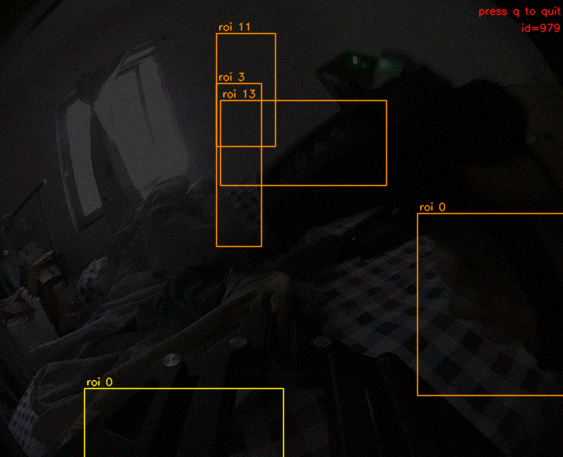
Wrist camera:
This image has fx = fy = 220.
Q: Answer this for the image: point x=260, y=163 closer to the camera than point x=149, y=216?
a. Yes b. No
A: b.
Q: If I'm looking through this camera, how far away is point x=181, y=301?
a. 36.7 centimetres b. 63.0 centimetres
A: a.
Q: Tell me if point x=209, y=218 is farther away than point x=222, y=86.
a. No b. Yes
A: a.
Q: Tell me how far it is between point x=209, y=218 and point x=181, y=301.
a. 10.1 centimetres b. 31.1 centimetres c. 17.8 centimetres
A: b.
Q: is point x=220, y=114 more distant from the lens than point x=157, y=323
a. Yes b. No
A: a.
